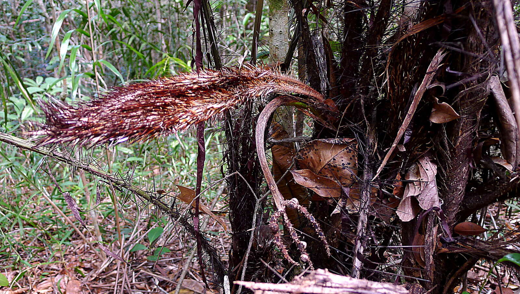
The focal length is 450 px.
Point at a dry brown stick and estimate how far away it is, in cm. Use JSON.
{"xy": [363, 210], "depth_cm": 83.8}
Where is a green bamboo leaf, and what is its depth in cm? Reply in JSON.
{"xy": [57, 30], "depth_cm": 139.1}
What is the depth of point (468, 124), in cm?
82.8
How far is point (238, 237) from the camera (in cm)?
102.6
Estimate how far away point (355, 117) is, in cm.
93.3
